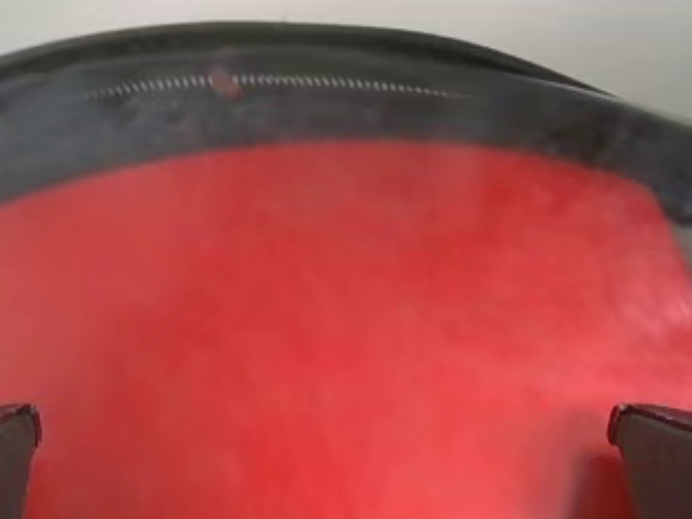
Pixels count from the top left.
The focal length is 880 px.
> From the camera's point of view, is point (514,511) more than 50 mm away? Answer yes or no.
yes
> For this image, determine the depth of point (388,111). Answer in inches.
approximately 5.2 in
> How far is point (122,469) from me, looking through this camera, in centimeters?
approximately 10.4 cm
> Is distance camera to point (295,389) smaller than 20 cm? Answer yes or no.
yes
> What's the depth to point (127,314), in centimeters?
approximately 11.8 cm
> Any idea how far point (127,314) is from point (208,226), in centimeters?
approximately 1.8 cm
